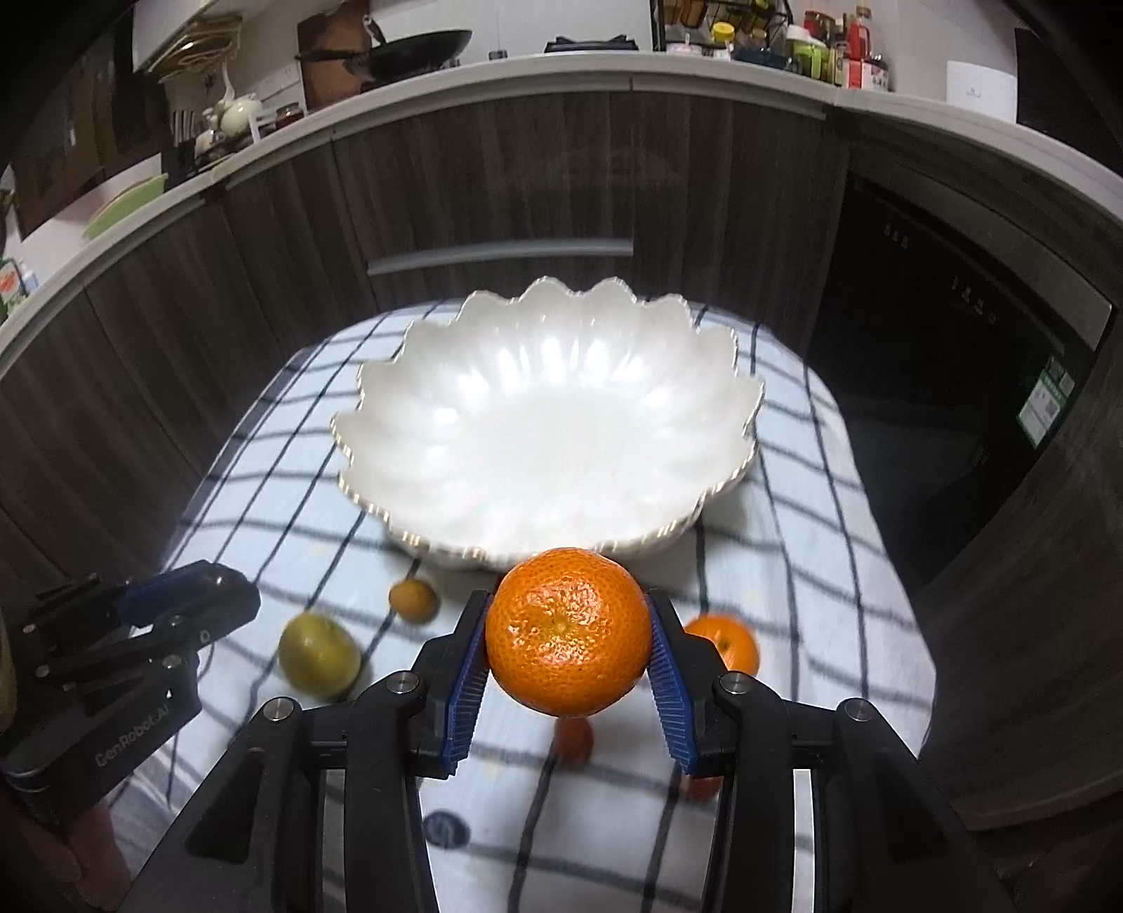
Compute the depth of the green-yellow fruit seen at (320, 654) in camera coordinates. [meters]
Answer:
0.182m.
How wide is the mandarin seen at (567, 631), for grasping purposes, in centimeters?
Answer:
3.9cm.
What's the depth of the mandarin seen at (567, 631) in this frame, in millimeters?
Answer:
92mm.
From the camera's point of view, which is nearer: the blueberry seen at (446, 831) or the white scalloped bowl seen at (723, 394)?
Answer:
The blueberry.
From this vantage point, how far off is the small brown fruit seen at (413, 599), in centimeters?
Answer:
22.5cm.
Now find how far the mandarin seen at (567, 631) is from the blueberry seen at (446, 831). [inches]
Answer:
5.9in.
